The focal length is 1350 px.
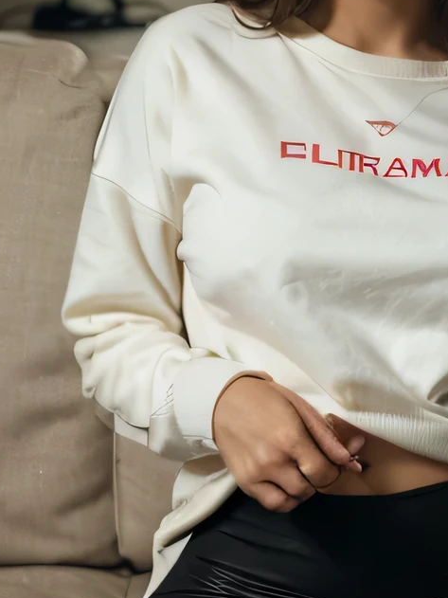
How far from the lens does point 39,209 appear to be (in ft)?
4.73

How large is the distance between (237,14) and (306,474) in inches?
18.7

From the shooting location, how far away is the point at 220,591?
109cm

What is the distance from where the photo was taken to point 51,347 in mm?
1425

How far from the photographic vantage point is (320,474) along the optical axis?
100 cm

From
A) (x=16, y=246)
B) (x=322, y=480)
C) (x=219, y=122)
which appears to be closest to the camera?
(x=322, y=480)

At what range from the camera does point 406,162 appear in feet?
3.79

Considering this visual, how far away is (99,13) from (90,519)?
95.9 inches

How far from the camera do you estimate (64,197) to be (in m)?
1.44

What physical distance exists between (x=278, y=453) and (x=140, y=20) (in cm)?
284

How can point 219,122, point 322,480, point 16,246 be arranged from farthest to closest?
point 16,246 → point 219,122 → point 322,480

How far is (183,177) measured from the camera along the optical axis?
1192 mm

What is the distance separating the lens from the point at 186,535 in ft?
3.84

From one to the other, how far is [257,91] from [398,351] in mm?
268

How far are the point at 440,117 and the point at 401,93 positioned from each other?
4 cm

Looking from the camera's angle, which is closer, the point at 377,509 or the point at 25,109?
the point at 377,509

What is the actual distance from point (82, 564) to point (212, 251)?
1.61 feet

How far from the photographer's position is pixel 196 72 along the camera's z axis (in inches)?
47.7

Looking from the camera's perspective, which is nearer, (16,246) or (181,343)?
(181,343)

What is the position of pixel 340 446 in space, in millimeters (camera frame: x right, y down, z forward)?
(88, 111, 1017)

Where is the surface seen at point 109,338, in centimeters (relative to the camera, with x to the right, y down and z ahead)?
(-10, 3, 120)

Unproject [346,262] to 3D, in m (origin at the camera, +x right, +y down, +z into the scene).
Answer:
(0.10, -0.03, 1.11)
